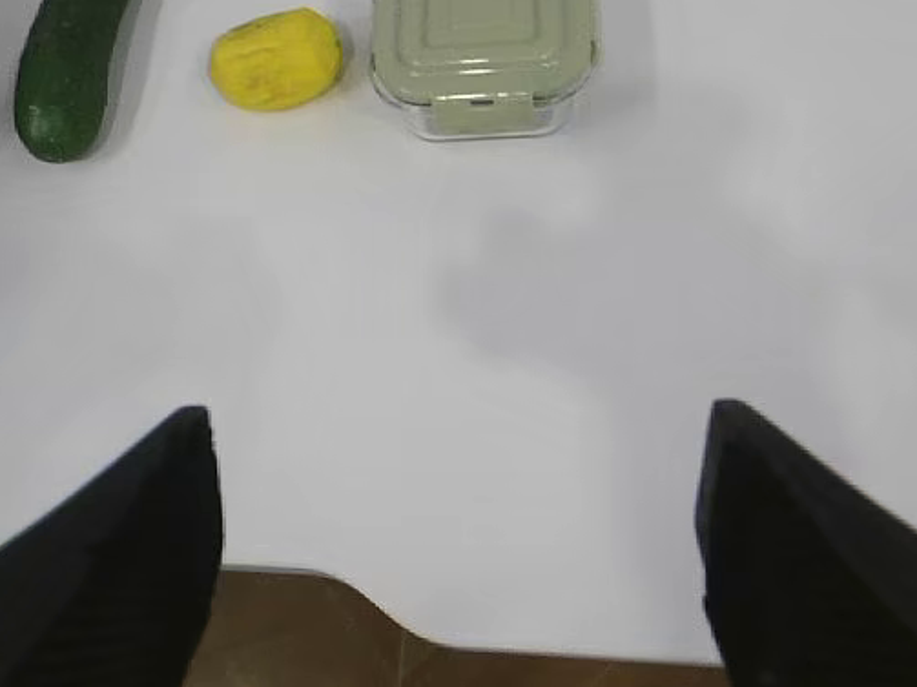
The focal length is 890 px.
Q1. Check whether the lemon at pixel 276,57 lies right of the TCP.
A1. Nope

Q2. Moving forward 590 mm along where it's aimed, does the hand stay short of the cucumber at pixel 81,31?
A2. Nope

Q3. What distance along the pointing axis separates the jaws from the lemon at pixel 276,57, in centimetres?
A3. 35.7 cm

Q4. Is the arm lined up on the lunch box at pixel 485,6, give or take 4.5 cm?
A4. Yep

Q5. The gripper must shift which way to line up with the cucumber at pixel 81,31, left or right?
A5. Left

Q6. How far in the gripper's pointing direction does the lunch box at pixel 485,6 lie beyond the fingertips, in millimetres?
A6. 337 mm

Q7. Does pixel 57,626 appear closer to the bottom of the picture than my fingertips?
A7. Yep

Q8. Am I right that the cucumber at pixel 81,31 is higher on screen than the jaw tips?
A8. Yep

